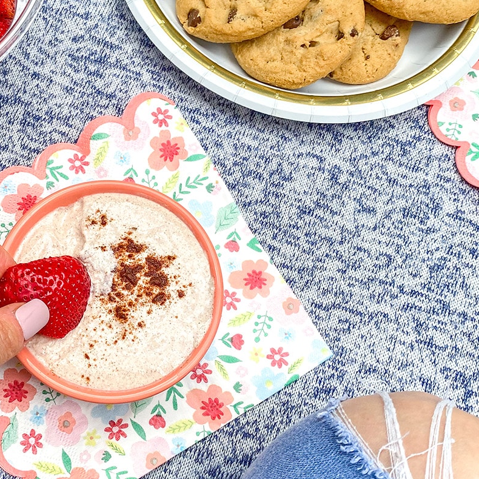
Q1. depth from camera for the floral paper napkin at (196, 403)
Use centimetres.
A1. In this image, the depth of the floral paper napkin at (196, 403) is roughly 41.6 cm.

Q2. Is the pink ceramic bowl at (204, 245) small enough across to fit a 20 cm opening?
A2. Yes

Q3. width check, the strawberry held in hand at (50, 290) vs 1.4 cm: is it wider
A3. Yes

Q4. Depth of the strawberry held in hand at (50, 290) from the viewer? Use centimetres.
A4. From the lens, the strawberry held in hand at (50, 290) is about 36.6 cm away.

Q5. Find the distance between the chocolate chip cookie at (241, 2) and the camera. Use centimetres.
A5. Looking through the camera, the chocolate chip cookie at (241, 2) is about 40.7 cm away.

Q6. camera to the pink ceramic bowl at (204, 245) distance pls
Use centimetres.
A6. Along the camera's viewing axis, the pink ceramic bowl at (204, 245) is 40.0 cm out.

